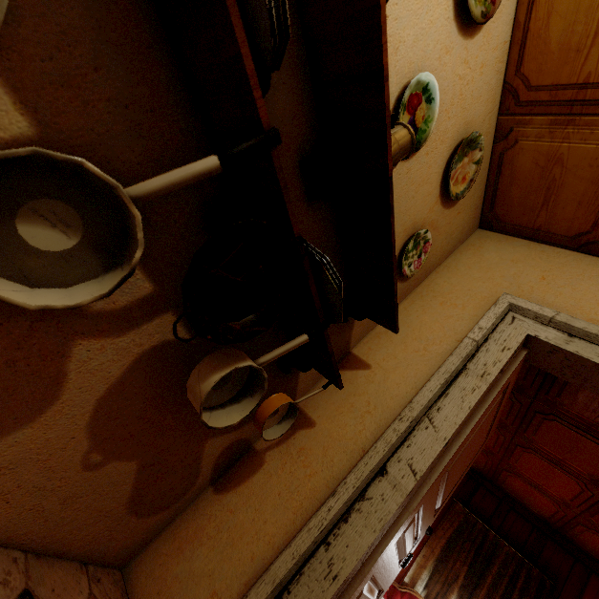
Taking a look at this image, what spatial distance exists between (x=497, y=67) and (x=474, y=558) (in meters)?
5.37

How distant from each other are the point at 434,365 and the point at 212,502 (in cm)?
128

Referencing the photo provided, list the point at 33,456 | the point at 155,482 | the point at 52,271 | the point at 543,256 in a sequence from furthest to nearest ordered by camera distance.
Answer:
the point at 543,256 → the point at 155,482 → the point at 33,456 → the point at 52,271

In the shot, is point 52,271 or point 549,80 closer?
point 52,271

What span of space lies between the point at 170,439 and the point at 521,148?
2439mm

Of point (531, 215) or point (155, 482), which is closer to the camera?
point (155, 482)

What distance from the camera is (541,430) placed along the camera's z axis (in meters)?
3.17

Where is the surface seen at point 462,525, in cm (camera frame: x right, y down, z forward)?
(229, 317, 431)

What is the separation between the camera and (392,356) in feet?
5.68

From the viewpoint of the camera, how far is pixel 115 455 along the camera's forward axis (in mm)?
1058

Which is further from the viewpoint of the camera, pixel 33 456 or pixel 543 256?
pixel 543 256

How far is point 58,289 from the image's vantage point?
24.2 inches

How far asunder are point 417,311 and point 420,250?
0.38 metres

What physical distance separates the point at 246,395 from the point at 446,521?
4.93 meters

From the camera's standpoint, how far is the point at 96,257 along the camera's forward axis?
0.64m

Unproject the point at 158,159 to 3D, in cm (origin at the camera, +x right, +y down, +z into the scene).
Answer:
(-36, -36, 78)

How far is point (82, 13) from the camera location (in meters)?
0.59

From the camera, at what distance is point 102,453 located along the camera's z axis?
1.02 m

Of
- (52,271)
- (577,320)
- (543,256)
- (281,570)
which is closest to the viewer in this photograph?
(52,271)

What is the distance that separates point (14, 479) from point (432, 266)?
7.31ft

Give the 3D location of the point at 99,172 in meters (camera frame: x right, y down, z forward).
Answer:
(-0.34, -0.22, 0.52)

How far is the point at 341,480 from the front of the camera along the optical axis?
1352 mm

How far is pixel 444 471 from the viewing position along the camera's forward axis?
1.46 meters
